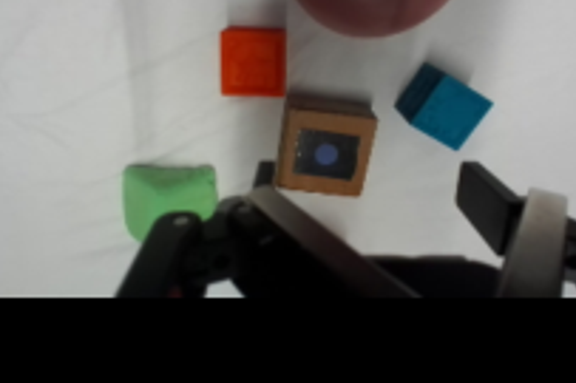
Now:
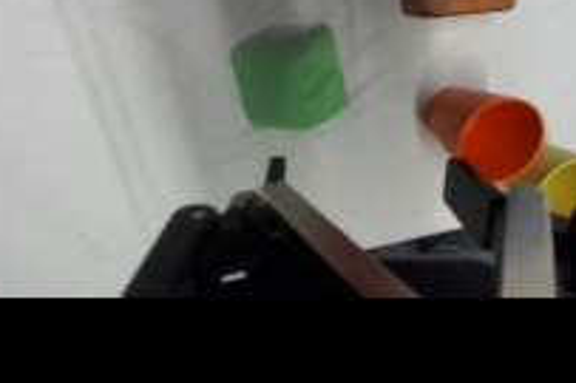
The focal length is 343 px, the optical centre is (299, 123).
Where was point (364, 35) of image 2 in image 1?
[242, 178]
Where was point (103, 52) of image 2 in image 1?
[17, 147]
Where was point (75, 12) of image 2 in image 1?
out of view
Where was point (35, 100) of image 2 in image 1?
out of view
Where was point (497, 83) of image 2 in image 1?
[356, 238]
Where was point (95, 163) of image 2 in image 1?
out of view
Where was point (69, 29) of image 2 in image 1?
out of view
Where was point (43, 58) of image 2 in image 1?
out of view
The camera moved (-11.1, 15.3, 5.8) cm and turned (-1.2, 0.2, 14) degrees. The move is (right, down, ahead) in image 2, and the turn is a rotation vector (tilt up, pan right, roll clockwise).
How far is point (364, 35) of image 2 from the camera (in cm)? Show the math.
Match in image 1: (242, 178)
Lens distortion: small
With the camera's turn undone = (242, 178) rotated by (1.2, -0.2, -14) degrees = (255, 183)
Disparity in y = 183 - 35 = 148 px
Pixels from centre = 183 - 123 = 60 px
Depth = (focal length × move down - pixels from centre × move ahead) / disparity = (343 × 15.3 - 60 × 5.8) / 148 = (5247.9 - 348) / 148 = 4899.9 / 148 = 33.1 cm
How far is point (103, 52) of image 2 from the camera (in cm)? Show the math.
Match in image 1: (17, 147)
Lens distortion: small
With the camera's turn undone = (17, 147) rotated by (1.2, -0.2, -14) degrees = (29, 207)
Disparity in y = 207 - 52 = 155 px
Pixels from centre = 207 - 123 = 84 px
Depth = (focal length × move down - pixels from centre × move ahead) / disparity = (343 × 15.3 - 84 × 5.8) / 155 = (5247.9 - 487.2) / 155 = 4760.7 / 155 = 30.7 cm
